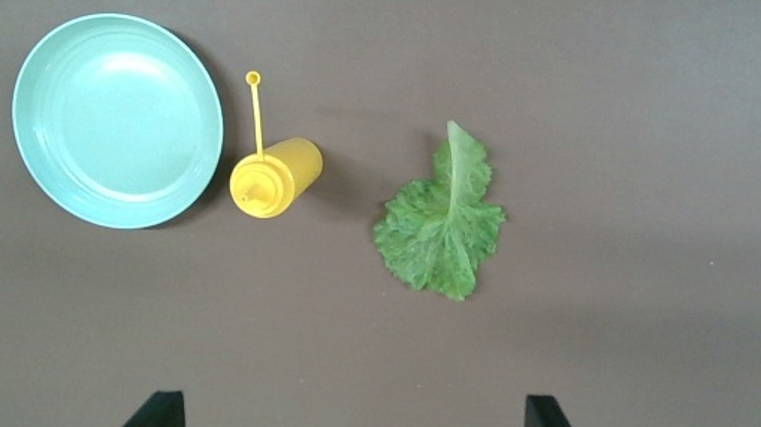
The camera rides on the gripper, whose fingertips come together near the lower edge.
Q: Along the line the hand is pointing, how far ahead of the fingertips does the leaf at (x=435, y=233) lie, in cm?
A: Looks like 38.5 cm.
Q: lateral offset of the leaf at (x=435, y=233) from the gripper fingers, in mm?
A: Approximately 50 mm to the right.
